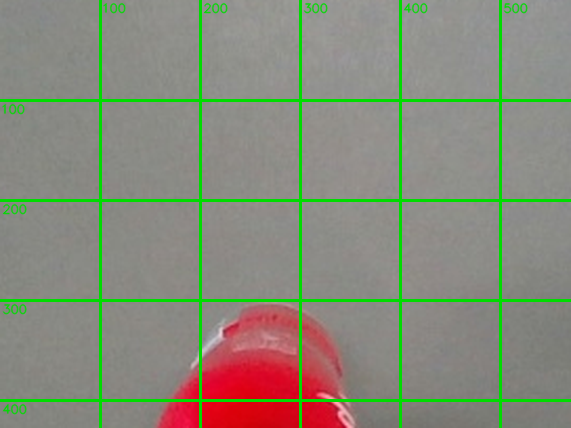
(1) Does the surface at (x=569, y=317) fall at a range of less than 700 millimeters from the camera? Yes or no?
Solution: yes
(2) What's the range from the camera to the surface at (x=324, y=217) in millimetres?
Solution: approximately 402 millimeters
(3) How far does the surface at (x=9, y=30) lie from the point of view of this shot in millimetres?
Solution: approximately 406 millimeters
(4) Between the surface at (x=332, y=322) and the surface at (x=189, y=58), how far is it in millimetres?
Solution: approximately 147 millimeters
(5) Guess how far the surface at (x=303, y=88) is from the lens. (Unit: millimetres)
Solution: approximately 402 millimeters
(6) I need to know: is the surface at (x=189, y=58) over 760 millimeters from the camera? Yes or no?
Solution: no
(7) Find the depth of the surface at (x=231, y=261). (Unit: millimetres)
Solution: approximately 404 millimeters
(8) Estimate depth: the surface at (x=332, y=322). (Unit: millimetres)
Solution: approximately 402 millimeters
